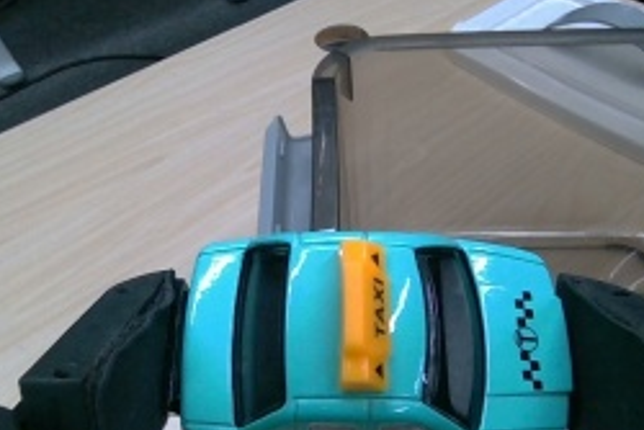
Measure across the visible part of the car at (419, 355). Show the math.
Real size ≈ 6.0 cm
Endpoints: (181, 355), (568, 355)
Size in pixels = 568 - 181 = 387 px
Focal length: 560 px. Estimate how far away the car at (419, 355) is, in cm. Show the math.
Distance = focal length * real size / size in pixels = 560 * 6.0 / 387 = 8.7 cm
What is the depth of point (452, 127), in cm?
30.1
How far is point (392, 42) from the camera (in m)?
0.267
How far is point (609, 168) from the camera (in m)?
0.323
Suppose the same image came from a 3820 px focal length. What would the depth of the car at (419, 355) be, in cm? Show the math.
Distance = focal length * real size / size in pixels = 3820 * 6.0 / 387 = 59.2 cm
